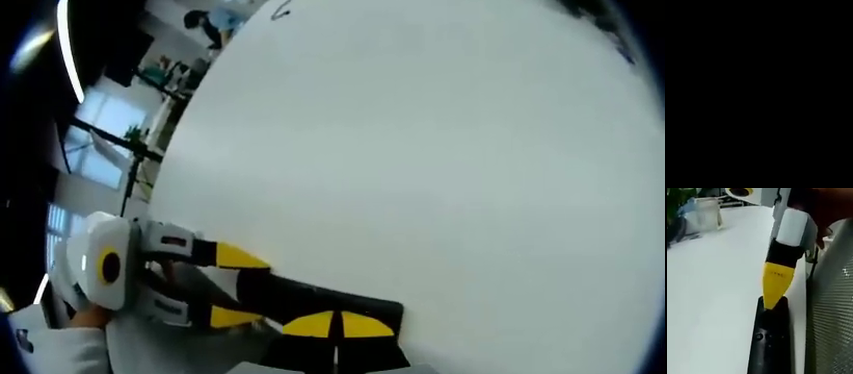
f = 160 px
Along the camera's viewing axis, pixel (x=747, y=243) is 0.421 m out.
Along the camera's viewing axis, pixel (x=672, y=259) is 0.380 m out.
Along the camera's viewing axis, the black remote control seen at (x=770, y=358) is 0.110 m out.
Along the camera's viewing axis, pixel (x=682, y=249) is 0.443 m out.
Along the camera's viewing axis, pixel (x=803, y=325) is 0.172 m out.
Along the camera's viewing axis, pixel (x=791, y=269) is 0.135 m out.
